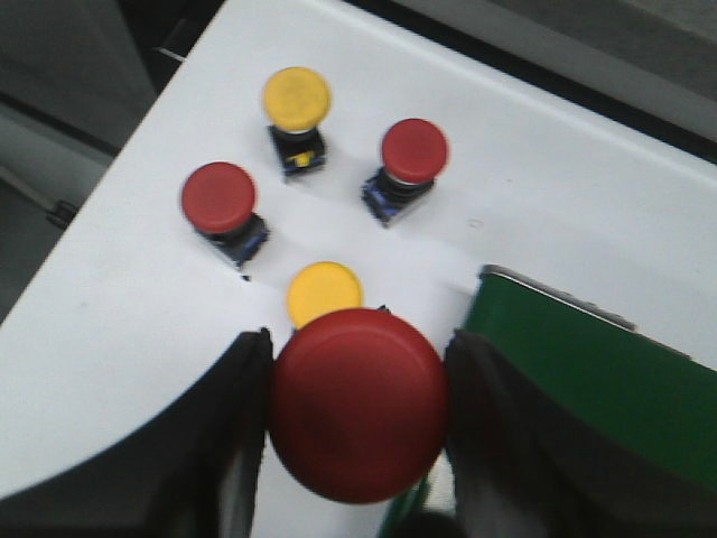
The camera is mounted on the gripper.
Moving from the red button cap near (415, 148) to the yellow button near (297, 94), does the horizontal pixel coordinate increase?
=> no
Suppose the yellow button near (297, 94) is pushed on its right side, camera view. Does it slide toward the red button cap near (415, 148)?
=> no
